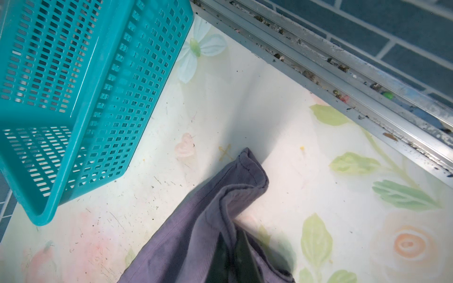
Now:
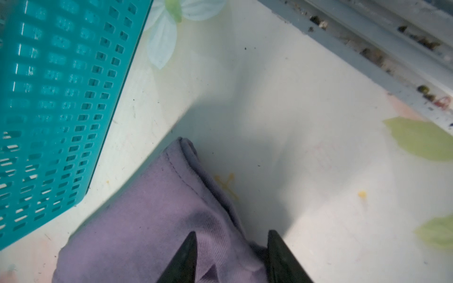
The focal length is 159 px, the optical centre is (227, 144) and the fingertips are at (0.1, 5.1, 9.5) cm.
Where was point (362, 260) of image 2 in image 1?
[304, 187]
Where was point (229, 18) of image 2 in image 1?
[228, 55]
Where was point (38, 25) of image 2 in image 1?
[122, 54]
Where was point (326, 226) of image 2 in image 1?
[284, 169]
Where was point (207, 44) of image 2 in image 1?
[215, 69]
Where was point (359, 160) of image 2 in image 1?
[299, 128]
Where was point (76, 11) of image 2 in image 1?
[140, 47]
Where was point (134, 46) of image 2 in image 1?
[169, 70]
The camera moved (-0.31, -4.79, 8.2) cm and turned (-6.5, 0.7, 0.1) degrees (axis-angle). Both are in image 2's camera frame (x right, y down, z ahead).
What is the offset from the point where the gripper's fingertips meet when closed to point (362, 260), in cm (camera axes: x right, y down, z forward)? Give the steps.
Same point in image 1: (304, 187)
Lens distortion: small
Without the rotation = (304, 187) rotated by (6.5, -0.7, -0.1) degrees = (300, 168)
Disparity in y = 168 − 260 = -92 px
Pixels from centre = 168 − 144 = 24 px
Depth = (focal length × move down − pixels from centre × move ahead) ÷ disparity = (159 × (-4.79) − 24 × 8.2) ÷ (-92) = (-761.61 − 196.8) ÷ (-92) = -958.41 ÷ (-92) = 10.4 cm
Right of the camera ≈ 8.9 cm
Down from the camera ≈ 7.1 cm
From the fingertips = (right, down, depth) − fingertips = (8.9, 7.1, 10.4) − (0.1, 5.1, 9.5) = (8.8, 2.0, 0.9) cm
Between the fingers? no
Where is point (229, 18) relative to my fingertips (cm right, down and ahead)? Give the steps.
Same point in image 1: (228, 55)
Lens distortion: small, but non-square pixels can throw off triangulation
Estimated depth ≈ 12.6 cm
Right of the camera ≈ 0.2 cm
Down from the camera ≈ -9.3 cm
From the fingertips = (right, down, depth) − fingertips = (0.2, -9.3, 12.6) − (0.1, 5.1, 9.5) = (0.1, -14.4, 3.1) cm
Between the fingers? no
